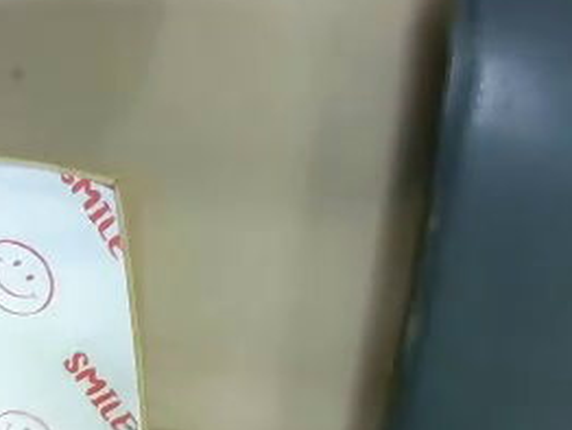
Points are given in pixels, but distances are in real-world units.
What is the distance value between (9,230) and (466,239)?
20.6 centimetres

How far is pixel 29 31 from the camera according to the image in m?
0.266

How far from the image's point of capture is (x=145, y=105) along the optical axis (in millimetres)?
280

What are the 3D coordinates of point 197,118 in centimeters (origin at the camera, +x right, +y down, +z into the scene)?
(-3.1, -3.5, 28.3)

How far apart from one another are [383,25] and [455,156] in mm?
54

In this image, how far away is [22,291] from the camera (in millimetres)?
140

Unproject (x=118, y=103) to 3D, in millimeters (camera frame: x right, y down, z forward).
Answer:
(-59, -41, 279)

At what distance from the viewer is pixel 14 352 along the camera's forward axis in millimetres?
145

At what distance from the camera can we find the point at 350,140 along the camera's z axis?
11.50 inches

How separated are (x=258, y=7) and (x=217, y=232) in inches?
3.36

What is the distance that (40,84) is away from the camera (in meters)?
0.273

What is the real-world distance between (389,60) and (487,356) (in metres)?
0.129

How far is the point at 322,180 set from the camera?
29.6 cm

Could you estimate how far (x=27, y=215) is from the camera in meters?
0.135

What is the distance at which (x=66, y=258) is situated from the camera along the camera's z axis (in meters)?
0.138

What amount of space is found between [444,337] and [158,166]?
5.24 inches

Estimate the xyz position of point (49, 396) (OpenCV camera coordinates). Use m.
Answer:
(-0.047, 0.036, 0.149)

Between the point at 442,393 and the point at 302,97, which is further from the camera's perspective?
the point at 442,393

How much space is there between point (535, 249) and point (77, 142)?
0.183 meters
